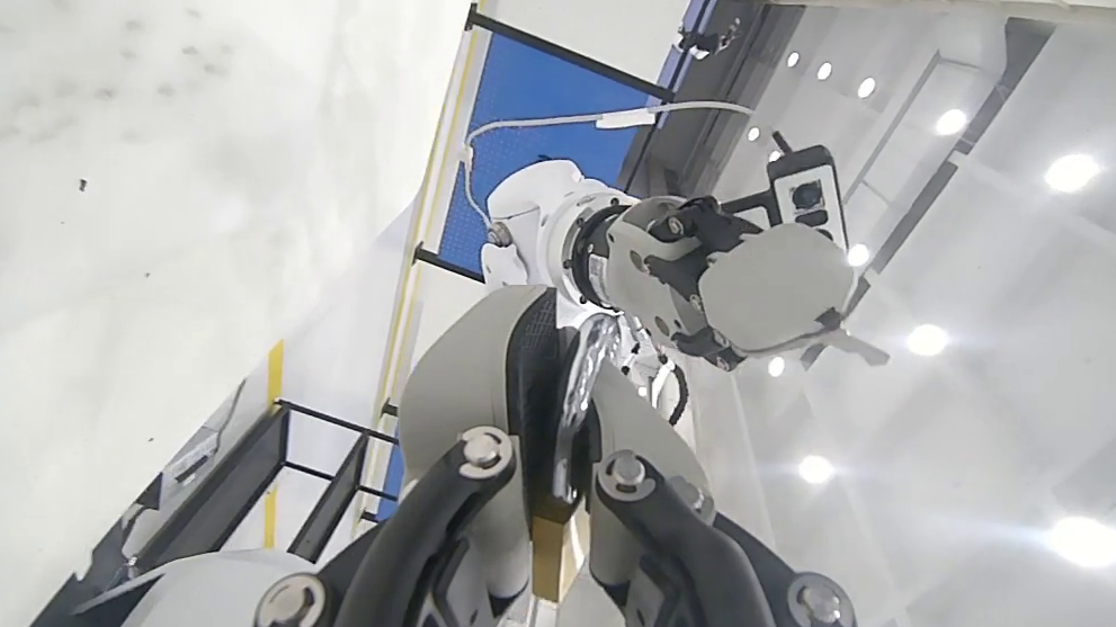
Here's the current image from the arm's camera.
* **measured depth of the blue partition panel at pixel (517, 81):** 311.8 cm
